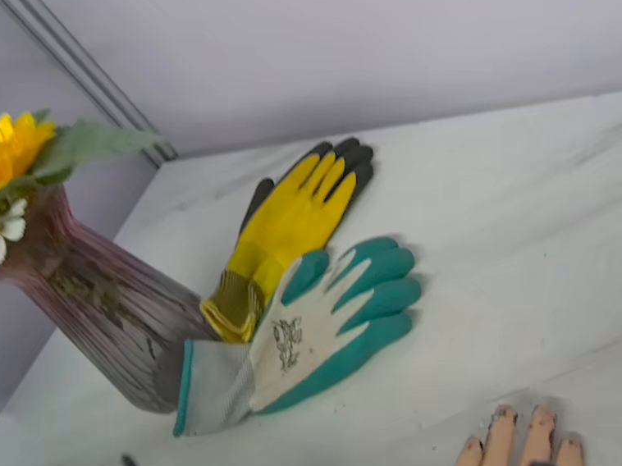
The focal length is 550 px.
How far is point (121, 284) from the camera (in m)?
0.449
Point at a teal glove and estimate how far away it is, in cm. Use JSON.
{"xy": [336, 314], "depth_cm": 43.5}
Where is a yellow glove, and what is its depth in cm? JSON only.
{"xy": [297, 216], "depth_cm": 54.7}
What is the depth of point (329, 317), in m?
0.438
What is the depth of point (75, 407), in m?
0.581
